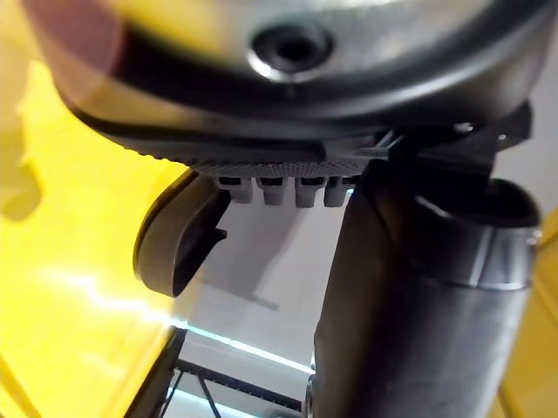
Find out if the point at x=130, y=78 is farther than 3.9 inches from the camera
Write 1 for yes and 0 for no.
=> 0
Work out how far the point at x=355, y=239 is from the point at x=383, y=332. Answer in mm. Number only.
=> 23
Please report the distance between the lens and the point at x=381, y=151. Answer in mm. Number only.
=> 64
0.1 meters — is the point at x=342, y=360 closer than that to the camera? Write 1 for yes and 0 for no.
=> 1
